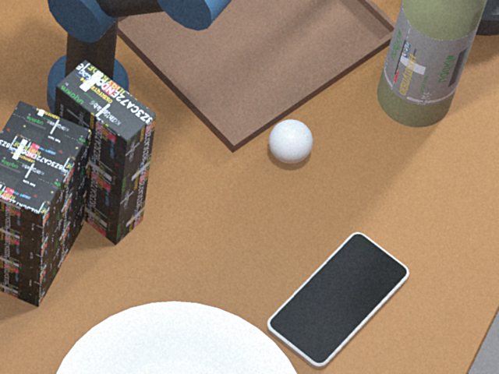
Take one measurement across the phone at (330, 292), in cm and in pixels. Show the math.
Actual size ≈ 7.0 cm
Edge pixels: (311, 275), (364, 324)
Size in the image = √((364 - 311)² + (324 - 275)²) = 72 px
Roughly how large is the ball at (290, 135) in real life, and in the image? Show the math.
Actual size ≈ 4.2 cm
Edge pixels: (290, 120), (290, 163)
Size in the image = 163 - 120 = 43 px
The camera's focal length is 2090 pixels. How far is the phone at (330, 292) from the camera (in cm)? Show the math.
Depth = focal length · actual size / size in the image = 2090 · 7.0 / 72 = 203.2 cm
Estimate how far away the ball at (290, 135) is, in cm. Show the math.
Depth = focal length · actual size / size in the image = 2090 · 4.2 / 43 = 204.1 cm
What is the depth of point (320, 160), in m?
2.058
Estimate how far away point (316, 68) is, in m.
2.112
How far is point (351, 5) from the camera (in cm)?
215.9
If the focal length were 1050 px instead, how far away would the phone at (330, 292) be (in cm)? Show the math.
Depth = focal length · actual size / size in the image = 1050 · 7.0 / 72 = 102.1 cm
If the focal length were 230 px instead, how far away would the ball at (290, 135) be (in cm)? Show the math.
Depth = focal length · actual size / size in the image = 230 · 4.2 / 43 = 22.5 cm
